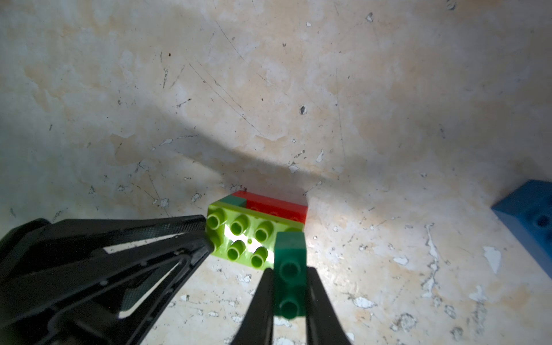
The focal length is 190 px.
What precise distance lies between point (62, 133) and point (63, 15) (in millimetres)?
109

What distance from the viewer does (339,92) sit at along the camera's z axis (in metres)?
0.152

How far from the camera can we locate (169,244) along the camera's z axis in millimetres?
105

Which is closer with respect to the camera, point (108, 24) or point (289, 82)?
point (289, 82)

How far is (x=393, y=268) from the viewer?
0.507 feet

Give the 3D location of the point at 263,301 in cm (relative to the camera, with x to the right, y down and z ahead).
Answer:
(-0.8, 4.6, 7.1)

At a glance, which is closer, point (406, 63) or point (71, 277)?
point (71, 277)

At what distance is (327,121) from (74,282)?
163 mm

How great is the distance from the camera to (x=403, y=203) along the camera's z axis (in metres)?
0.150

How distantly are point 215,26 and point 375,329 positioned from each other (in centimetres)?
27.3

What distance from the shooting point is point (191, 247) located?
111mm

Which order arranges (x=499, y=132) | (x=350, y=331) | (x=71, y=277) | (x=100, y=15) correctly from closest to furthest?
(x=71, y=277)
(x=499, y=132)
(x=350, y=331)
(x=100, y=15)

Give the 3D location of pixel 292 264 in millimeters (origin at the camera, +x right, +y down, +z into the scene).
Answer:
(4, 39, 84)

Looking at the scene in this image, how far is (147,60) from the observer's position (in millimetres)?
179

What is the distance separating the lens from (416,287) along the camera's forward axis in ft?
0.501

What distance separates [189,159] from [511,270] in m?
0.267

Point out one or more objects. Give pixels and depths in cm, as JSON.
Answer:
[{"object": "lime studs", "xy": [239, 236], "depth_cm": 12.3}]

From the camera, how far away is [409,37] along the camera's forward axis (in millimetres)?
141
